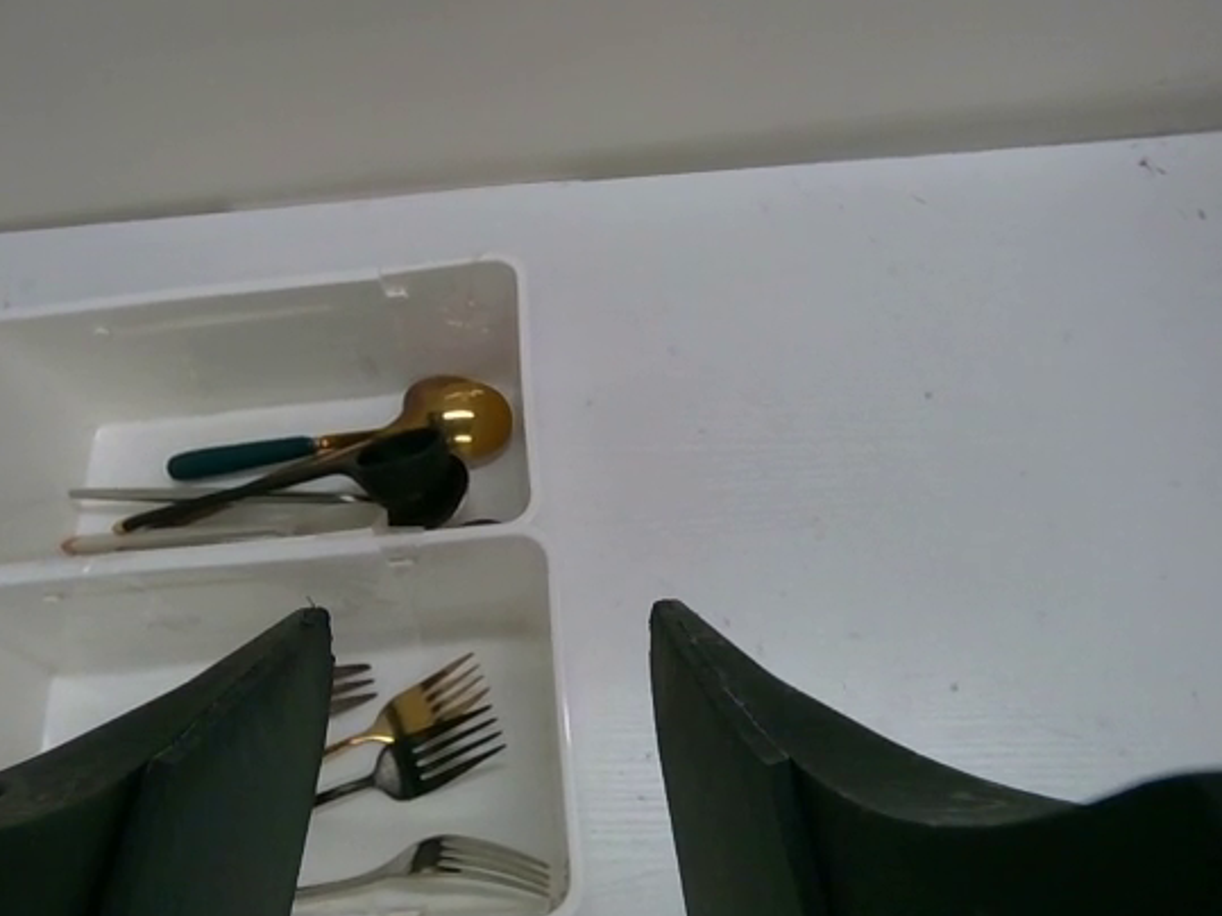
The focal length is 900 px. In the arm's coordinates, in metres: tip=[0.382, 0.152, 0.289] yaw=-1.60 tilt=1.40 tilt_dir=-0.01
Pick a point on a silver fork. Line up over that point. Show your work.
Silver fork: at (438, 858)
Spot straight below the gripper: (568, 823)
Error right in the image ≈ -0.060 m
Error up in the image ≈ 0.001 m
Image right, in the arm's axes = (cos(yaw), sin(yaw)) = (cos(-1.60), sin(-1.60)) = (-0.029, -1.000)
Image up, in the arm's axes = (-sin(yaw), cos(yaw)) = (1.000, -0.029)
Move = error right × image right + error up × image up = -0.060 × (-0.029, -1.000) + 0.001 × (1.000, -0.029) = (0.003, 0.060) m
Target = tip + move = (0.382, 0.152) + (0.003, 0.060) = (0.385, 0.212) m
Length of the move = √(0.003² + 0.060²) = 0.060 m
Already lined up (within 0.02 m)? 0.060 ≥ 0.02, so no
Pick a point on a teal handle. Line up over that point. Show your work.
Teal handle: at (216, 461)
Spot straight below the gripper: (568, 823)
Error right in the image ≈ -0.182 m
Error up in the image ≈ 0.196 m
Image right, in the arm's axes = (cos(yaw), sin(yaw)) = (cos(-1.60), sin(-1.60)) = (-0.029, -1.000)
Image up, in the arm's axes = (-sin(yaw), cos(yaw)) = (1.000, -0.029)
Move = error right × image right + error up × image up = -0.182 × (-0.029, -1.000) + 0.196 × (1.000, -0.029) = (0.201, 0.176) m
Target = tip + move = (0.382, 0.152) + (0.201, 0.176) = (0.583, 0.328) m
Length of the move = √(0.201² + 0.176²) = 0.267 m
Already lined up (within 0.02 m)? 0.267 ≥ 0.02, so no
